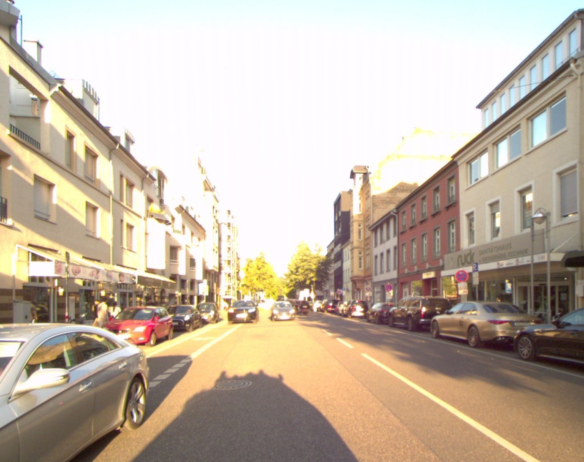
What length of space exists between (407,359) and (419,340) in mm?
5321

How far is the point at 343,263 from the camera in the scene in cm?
6343

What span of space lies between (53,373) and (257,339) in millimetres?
12689

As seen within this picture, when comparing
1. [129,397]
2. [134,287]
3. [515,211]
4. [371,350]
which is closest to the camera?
[129,397]

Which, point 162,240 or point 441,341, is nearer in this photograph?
point 441,341

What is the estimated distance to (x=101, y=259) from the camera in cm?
2139

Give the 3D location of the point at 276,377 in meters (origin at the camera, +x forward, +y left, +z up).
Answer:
(7.71, 0.30, -3.05)

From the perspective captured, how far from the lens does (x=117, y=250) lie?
77.3ft

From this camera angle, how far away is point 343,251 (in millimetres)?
63657

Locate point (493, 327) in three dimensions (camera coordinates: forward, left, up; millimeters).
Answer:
(10391, -5909, -2766)

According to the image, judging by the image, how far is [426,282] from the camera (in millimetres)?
27344

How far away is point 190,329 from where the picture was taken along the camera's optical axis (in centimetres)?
2025

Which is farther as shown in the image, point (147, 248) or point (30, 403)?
point (147, 248)

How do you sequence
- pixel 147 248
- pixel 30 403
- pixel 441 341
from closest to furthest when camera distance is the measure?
1. pixel 30 403
2. pixel 441 341
3. pixel 147 248

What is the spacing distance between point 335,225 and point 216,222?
25618mm

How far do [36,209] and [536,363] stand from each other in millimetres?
18437

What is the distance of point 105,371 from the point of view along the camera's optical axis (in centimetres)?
420

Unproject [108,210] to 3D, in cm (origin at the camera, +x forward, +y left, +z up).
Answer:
(2281, 990, 95)

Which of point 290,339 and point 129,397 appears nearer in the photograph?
point 129,397

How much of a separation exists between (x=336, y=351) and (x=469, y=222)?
1422 centimetres

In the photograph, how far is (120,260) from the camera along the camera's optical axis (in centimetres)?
2388

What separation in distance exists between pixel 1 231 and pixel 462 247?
69.3ft

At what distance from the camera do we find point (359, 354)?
1043 centimetres
